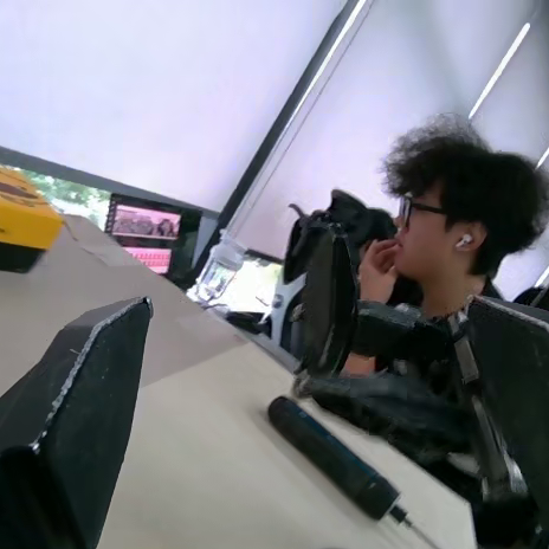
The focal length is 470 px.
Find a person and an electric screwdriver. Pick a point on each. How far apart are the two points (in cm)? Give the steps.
Person: at (451, 236), depth ≈ 79.5 cm
Electric screwdriver: at (331, 456), depth ≈ 50.8 cm
Offset across the image ≈ 36.0 cm
Depth offset = 79.5 − 50.8 = 28.7 cm
Distance = √(offset across the image² + depth offset²) = √(36.0² + 28.7²) = 46.0 cm
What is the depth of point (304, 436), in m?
0.525
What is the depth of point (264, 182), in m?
1.277
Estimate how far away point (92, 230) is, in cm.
83.0
